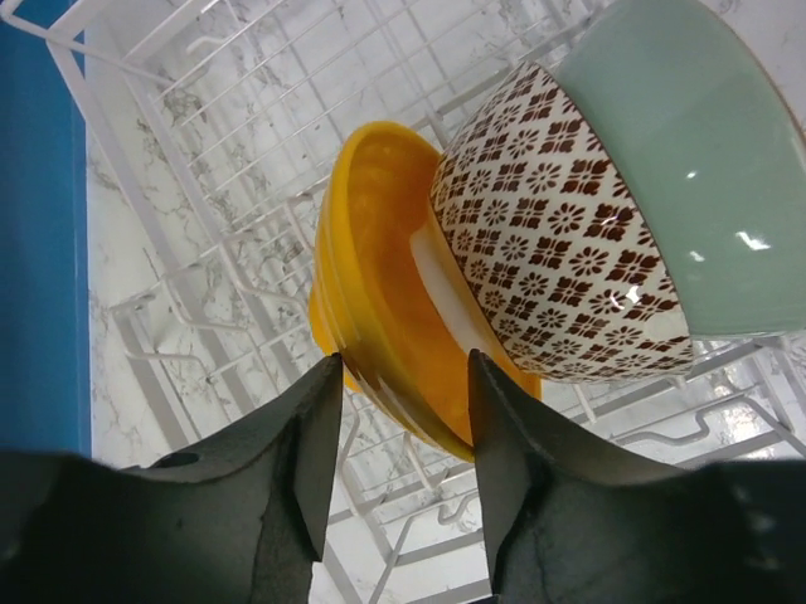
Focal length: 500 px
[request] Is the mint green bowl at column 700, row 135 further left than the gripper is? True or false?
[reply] False
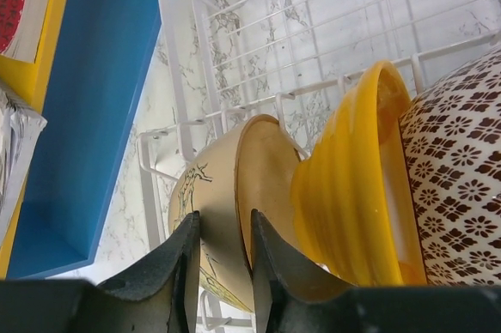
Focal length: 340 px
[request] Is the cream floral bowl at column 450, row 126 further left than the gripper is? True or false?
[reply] False
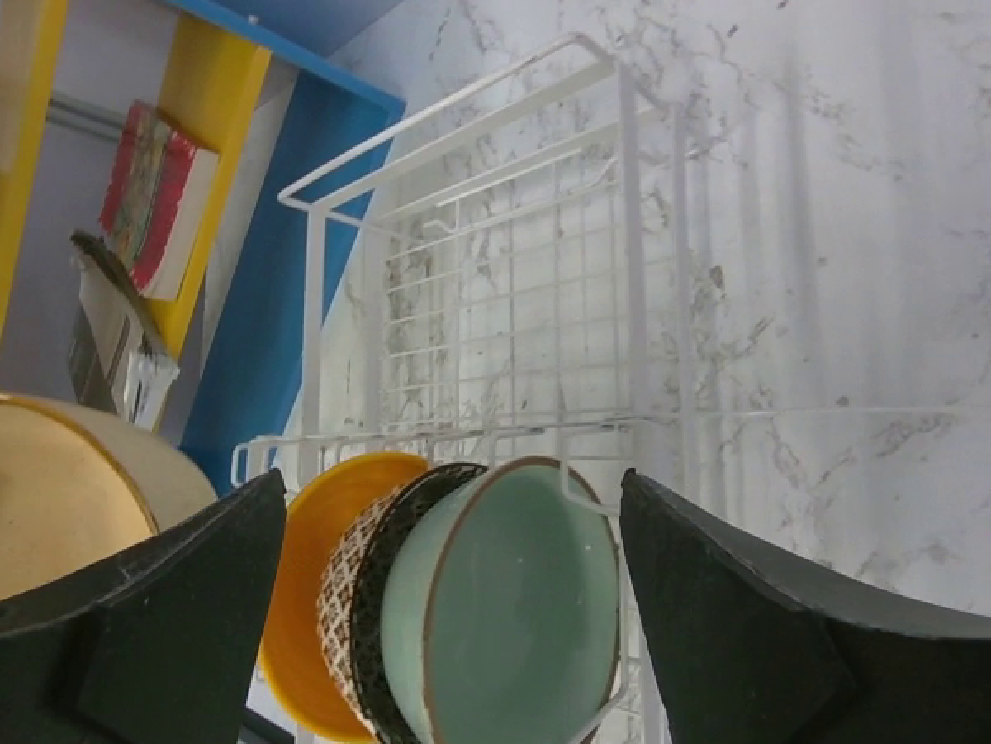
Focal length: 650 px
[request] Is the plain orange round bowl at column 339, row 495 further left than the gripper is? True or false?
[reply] True
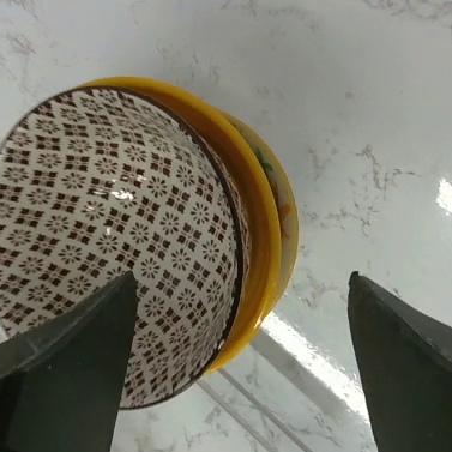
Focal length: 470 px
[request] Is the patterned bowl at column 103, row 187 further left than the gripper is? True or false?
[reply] True
